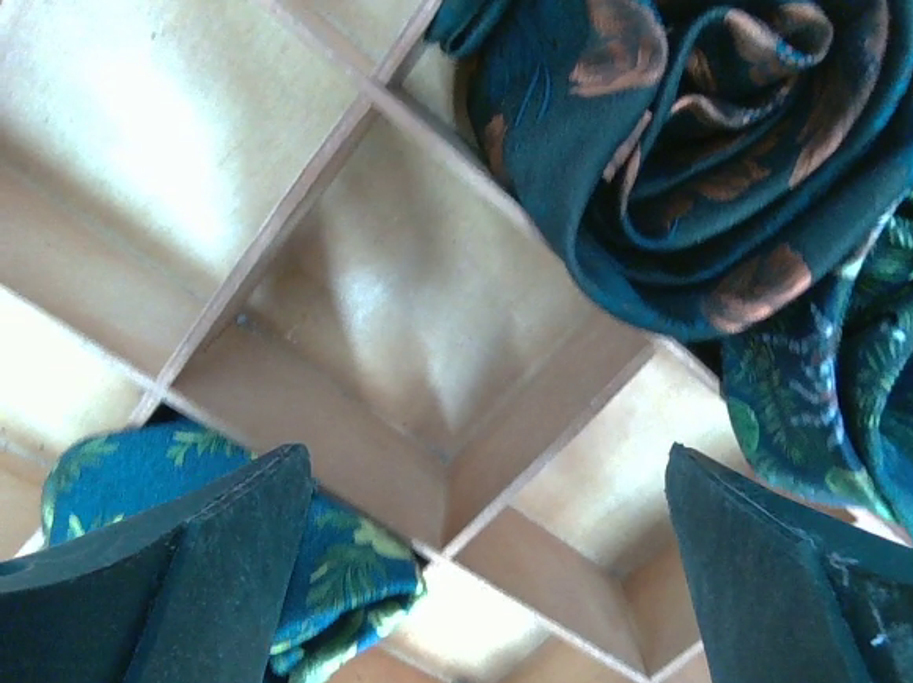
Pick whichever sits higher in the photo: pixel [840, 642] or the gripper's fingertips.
the gripper's fingertips
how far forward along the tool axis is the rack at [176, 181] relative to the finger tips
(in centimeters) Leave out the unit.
6.8
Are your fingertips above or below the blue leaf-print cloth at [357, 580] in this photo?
above
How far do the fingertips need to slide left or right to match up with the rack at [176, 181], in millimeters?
left 85
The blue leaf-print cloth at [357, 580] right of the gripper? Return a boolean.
false
